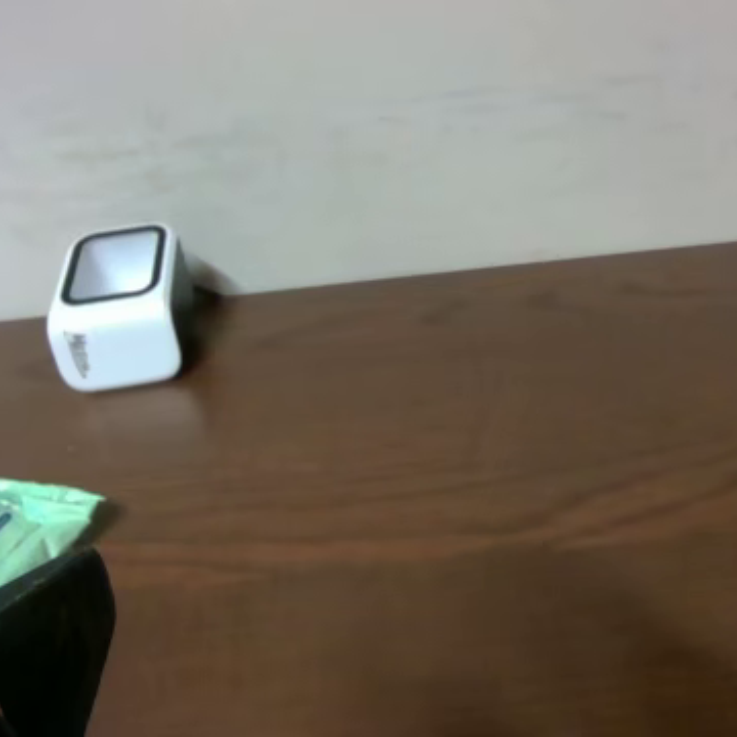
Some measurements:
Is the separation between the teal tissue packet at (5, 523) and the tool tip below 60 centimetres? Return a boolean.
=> true
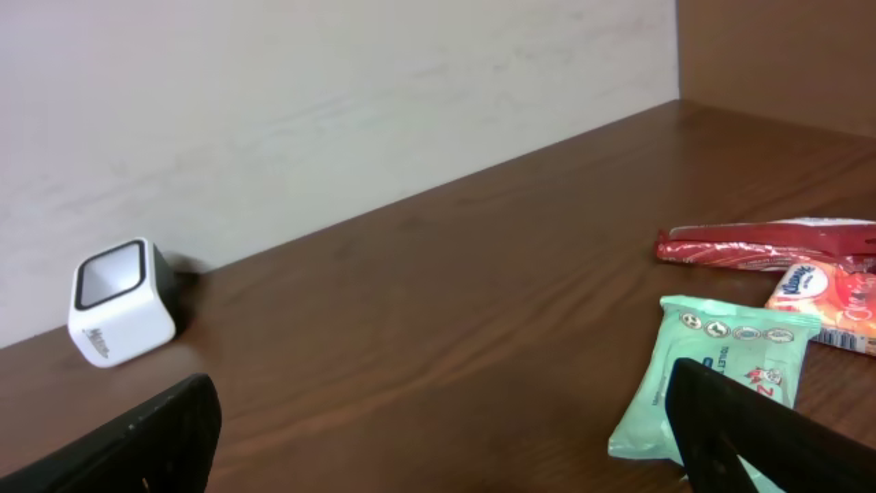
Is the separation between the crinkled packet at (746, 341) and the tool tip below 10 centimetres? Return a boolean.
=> false
